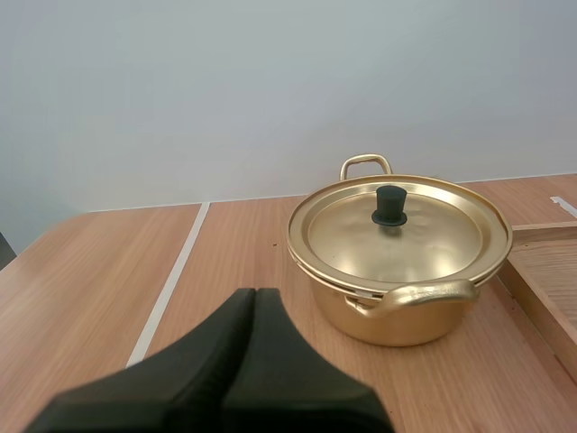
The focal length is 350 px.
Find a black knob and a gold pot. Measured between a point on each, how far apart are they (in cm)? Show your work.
Black knob: at (389, 214), depth ≈ 26.9 cm
Gold pot: at (399, 250), depth ≈ 24.9 cm
Gap in the image plane ≈ 2.6 cm
Depth gap = 26.9 - 24.9 = 2.0 cm
Distance = sqrt(gap in the image plane^2 + depth gap^2) = sqrt(2.6^2 + 2.0^2) = 3.3 cm
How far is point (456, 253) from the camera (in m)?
0.243
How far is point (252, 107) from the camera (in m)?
0.437
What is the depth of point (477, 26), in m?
0.388
